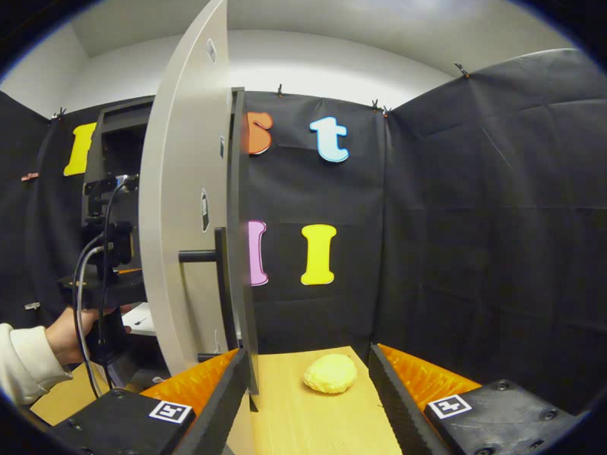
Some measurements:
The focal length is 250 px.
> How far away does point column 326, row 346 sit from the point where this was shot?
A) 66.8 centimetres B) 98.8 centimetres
B)
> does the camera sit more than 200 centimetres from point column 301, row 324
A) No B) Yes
A)
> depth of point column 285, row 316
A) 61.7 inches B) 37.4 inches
B)
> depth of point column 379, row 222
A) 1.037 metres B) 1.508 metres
A)
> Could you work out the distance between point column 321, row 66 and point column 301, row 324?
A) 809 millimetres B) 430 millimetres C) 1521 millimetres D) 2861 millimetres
C)
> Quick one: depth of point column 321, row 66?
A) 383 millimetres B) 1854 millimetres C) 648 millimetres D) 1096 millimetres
D)
